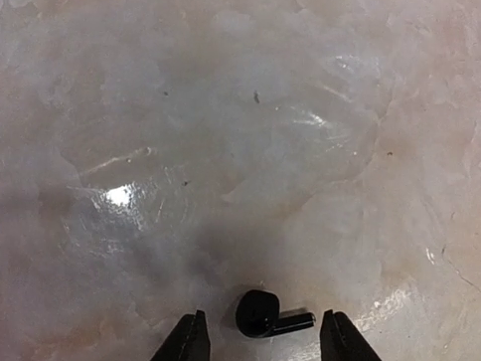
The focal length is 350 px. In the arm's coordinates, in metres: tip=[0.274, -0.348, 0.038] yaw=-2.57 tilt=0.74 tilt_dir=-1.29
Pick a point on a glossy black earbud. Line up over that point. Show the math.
Glossy black earbud: pixel (259, 320)
Where the gripper would land: (245, 312)
Gap right in the image ≈ 0.005 m
Gap up in the image ≈ -0.003 m
Image right, in the arm's axes = (cos(yaw), sin(yaw)) = (cos(-2.57), sin(-2.57)) = (-0.841, -0.541)
Image up, in the arm's axes = (-sin(yaw), cos(yaw)) = (0.541, -0.841)
Move = gap right × image right + gap up × image up = 0.005 × (-0.841, -0.541) + (-0.003) × (0.541, -0.841) = (-0.006, 0.000) m
Goal = tip + move = (0.274, -0.348) + (-0.006, 0.000) = (0.268, -0.348) m
Distance to move = √((-0.006)² + 0.000²) = 0.006 m
Lined up to begin with (within 0.02 m)? 0.006 < 0.02, so yes
